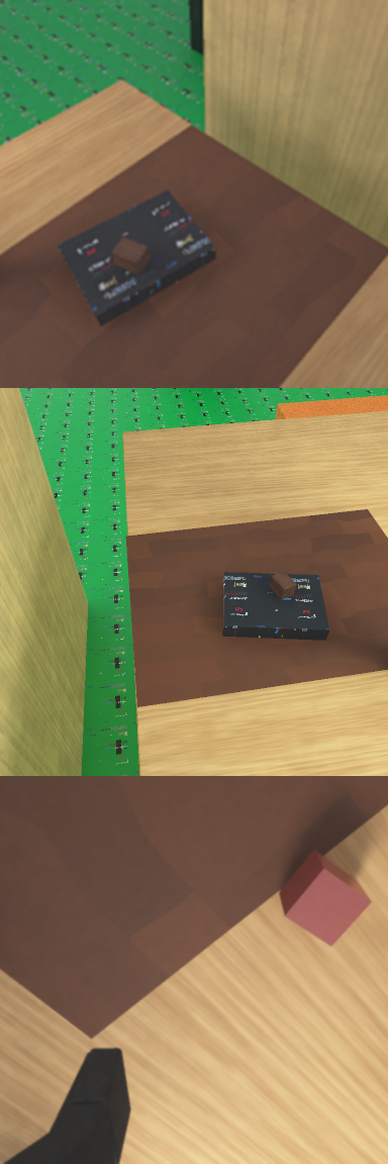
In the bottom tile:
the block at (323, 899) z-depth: 205 mm
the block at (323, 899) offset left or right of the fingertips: right: 33 mm
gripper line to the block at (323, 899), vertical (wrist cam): up: 12 mm
